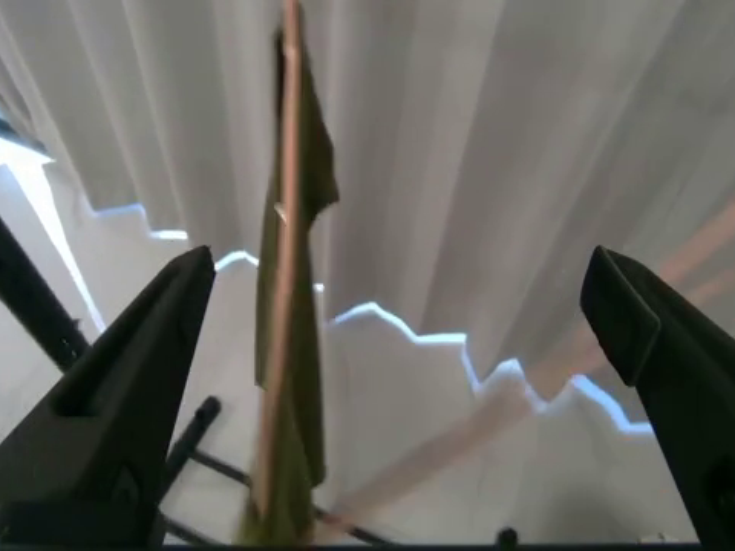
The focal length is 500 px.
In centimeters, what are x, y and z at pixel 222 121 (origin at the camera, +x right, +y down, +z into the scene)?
(-31.7, -33.8, 108.2)

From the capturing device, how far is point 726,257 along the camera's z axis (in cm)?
81.0

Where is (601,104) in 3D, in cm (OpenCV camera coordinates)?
(33.9, -24.8, 71.8)

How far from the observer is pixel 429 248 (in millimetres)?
1076

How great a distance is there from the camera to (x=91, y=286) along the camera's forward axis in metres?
1.329

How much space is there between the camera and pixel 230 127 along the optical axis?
42.76 inches

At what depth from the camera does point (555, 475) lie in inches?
44.14

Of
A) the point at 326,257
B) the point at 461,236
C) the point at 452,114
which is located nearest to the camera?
the point at 452,114

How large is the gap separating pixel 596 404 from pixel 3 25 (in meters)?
1.637

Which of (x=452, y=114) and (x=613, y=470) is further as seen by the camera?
(x=613, y=470)

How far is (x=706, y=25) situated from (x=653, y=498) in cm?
97.8

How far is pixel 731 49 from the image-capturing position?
61.4 centimetres

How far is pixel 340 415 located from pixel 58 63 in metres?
1.050

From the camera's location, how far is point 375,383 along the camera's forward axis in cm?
122.7

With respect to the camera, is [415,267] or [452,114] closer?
[452,114]

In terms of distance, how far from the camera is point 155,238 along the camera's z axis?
1446mm

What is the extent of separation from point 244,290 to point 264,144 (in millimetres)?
459

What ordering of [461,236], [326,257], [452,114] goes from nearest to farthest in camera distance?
[452,114]
[461,236]
[326,257]

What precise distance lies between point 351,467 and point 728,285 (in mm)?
810

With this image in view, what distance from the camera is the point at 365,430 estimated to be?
1.150 metres

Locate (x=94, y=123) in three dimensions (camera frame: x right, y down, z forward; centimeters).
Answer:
(-70.1, -39.2, 125.8)

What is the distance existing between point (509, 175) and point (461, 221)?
14.7cm

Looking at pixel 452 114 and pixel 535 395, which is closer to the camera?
pixel 452 114
